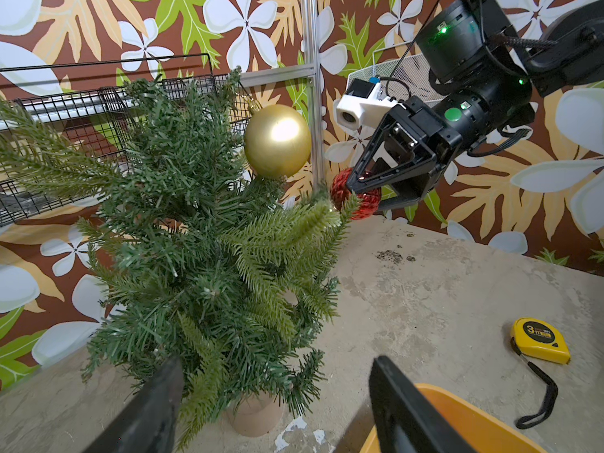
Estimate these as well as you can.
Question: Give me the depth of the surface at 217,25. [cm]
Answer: ~57.7 cm

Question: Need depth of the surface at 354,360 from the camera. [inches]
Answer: ~17.3 in

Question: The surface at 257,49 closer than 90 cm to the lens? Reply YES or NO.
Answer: YES

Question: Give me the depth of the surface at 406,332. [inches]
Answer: ~18.8 in

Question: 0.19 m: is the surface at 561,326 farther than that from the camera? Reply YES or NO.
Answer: YES

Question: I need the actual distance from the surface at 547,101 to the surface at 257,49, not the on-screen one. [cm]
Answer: ~61.7 cm

